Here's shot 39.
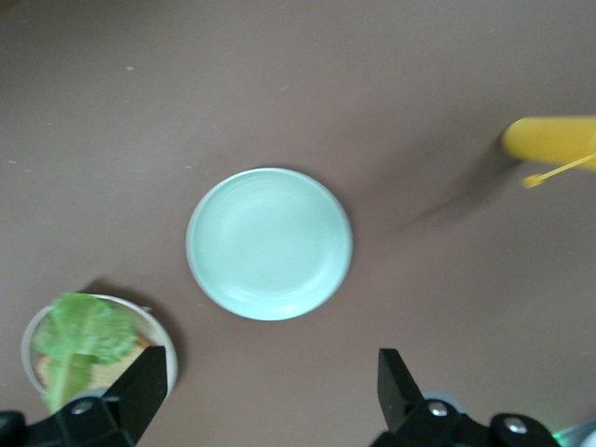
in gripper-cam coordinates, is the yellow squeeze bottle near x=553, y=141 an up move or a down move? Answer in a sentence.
Shift up.
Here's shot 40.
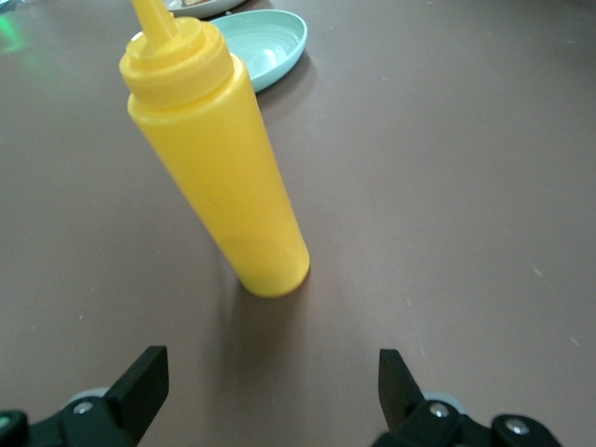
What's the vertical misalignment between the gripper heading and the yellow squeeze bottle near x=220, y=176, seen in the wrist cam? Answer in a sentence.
Offset is 81 millimetres up.
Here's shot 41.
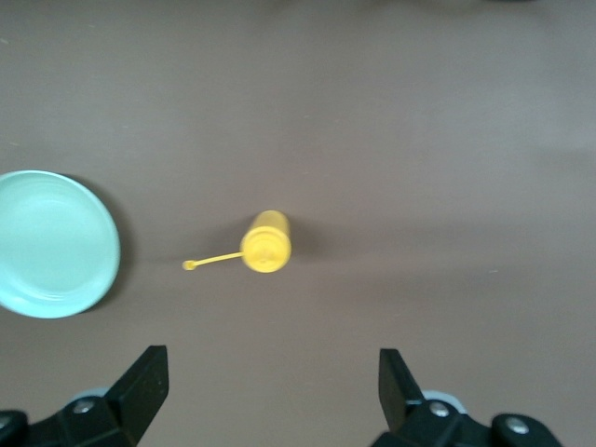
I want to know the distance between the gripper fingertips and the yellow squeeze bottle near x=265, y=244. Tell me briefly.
Approximately 191 millimetres.
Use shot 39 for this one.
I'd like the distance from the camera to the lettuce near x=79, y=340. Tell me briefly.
Estimated at 458 millimetres.
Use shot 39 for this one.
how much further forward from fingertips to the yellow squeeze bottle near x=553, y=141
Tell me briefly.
About 208 millimetres along the axis.
